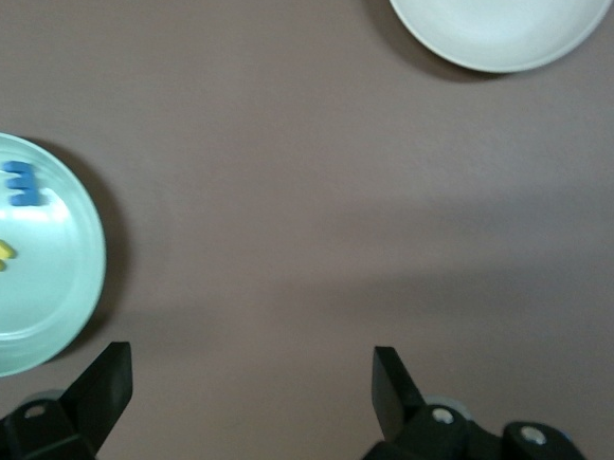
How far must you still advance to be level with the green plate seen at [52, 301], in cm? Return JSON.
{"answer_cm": 18.0}
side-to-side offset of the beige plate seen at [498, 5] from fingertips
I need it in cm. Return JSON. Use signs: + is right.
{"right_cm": 19.9}
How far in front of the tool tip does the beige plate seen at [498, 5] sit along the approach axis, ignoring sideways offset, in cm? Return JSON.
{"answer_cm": 20.6}
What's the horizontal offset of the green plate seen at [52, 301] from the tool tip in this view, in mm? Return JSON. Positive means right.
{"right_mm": -182}
